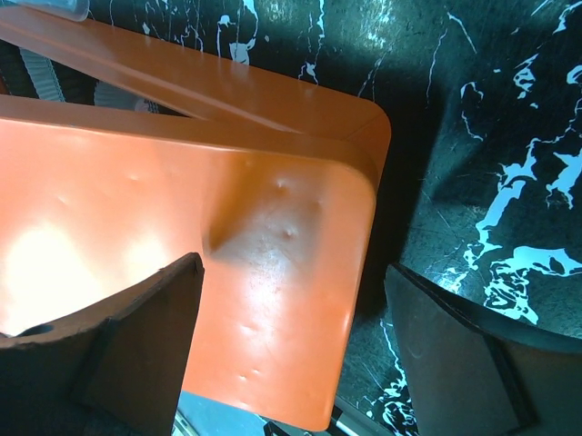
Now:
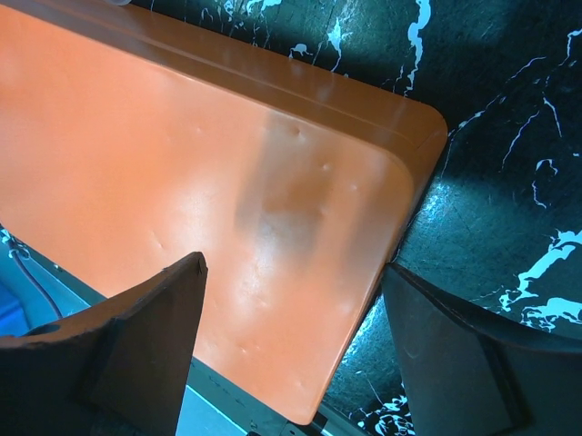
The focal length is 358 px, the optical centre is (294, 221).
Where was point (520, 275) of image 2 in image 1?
[477, 225]
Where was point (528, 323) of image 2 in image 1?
[500, 281]
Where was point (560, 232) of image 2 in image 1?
[505, 167]
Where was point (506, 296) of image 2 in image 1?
[469, 252]
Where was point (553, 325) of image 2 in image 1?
[526, 280]
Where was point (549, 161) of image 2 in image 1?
[472, 84]
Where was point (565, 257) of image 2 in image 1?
[517, 196]
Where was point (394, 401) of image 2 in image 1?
[393, 386]
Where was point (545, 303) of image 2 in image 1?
[511, 255]
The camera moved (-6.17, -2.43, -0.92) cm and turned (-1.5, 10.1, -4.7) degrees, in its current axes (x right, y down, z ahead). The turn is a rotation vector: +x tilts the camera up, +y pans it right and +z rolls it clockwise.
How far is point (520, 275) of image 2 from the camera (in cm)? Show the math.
In image 1: (477, 225)
Lens distortion: small
With the camera's turn undone = (477, 225) rotated by (1.5, -10.1, 4.7) degrees = (403, 227)
Shift in x = 403 − 520 = -117 px
Pixels from centre = 403 − 294 = 109 px
Depth = (focal length × move right − pixels from centre × move ahead) ÷ shift = (358 × (-6.17) − 109 × (-0.92)) ÷ (-117) = (-2208.86 − (-100.28)) ÷ (-117) = -2108.58 ÷ (-117) = 18.0 cm
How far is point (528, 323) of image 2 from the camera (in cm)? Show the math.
In image 1: (500, 281)
Lens distortion: small
With the camera's turn undone = (500, 281) rotated by (1.5, -10.1, 4.7) degrees = (418, 280)
Shift in x = 418 − 528 = -110 px
Pixels from centre = 418 − 294 = 124 px
Depth = (focal length × move right − pixels from centre × move ahead) ÷ shift = (358 × (-6.17) − 124 × (-0.92)) ÷ (-110) = (-2208.86 − (-114.08)) ÷ (-110) = -2094.78 ÷ (-110) = 19.0 cm
